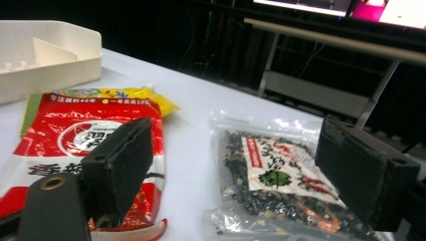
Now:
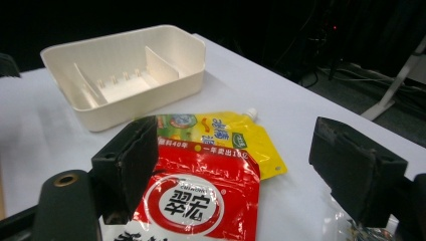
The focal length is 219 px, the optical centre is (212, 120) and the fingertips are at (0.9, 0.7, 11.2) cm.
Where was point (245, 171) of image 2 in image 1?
[150, 113]
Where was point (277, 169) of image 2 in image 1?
[173, 107]
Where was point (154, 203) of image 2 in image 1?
[68, 142]
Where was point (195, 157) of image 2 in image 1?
[103, 108]
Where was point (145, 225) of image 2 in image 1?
[61, 157]
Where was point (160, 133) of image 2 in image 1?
[65, 96]
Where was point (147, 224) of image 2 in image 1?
[63, 156]
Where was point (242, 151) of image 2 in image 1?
[145, 98]
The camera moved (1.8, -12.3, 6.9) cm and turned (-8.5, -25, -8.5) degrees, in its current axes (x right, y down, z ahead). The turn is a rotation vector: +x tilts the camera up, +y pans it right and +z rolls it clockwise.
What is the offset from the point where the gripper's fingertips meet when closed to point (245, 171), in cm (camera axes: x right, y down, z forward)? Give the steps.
In image 1: (150, 113)
Lens distortion: small
With the camera's turn undone = (150, 113) rotated by (8.5, 25, 8.5) degrees = (251, 78)
Shift in y = 78 - 171 = -93 px
Pixels from centre = 78 - 120 = -42 px
Depth = (focal length * move down - pixels from centre * move ahead) / shift = (219 * (-12.3) - (-42) * 6.9) / (-93) = (-2693.7 - (-289.8)) / (-93) = -2403.9 / (-93) = 25.8 cm
Right of the camera = (x - centre x) * depth / focal length = (245 - 212) * 25.8 / 219 = 3.9 cm
Down from the camera = (y - centre y) * depth / focal length = (171 - 120) * 25.8 / 219 = 6.0 cm
Offset = (right, down, depth) - fingertips = (3.9, 6.0, 25.8) - (0.9, 0.7, 11.2) = (3.0, 5.3, 14.6) cm
Is that point where the fingertips would close? no
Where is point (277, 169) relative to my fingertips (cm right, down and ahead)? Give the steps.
In image 1: (173, 107)
Lens distortion: small
With the camera's turn undone = (173, 107) rotated by (8.5, 25, 8.5) degrees = (275, 74)
Shift in y = 74 - 169 = -95 px
Pixels from centre = 74 - 120 = -46 px
Depth = (focal length * move down - pixels from centre * move ahead) / shift = (219 * (-12.3) - (-46) * 6.9) / (-95) = (-2693.7 - (-317.4)) / (-95) = -2376.3 / (-95) = 25.0 cm
Right of the camera = (x - centre x) * depth / focal length = (277 - 212) * 25.0 / 219 = 7.4 cm
Down from the camera = (y - centre y) * depth / focal length = (169 - 120) * 25.0 / 219 = 5.6 cm
Offset = (right, down, depth) - fingertips = (7.4, 5.6, 25.0) - (0.9, 0.7, 11.2) = (6.5, 4.9, 13.8) cm
Is that point where the fingertips would close? no
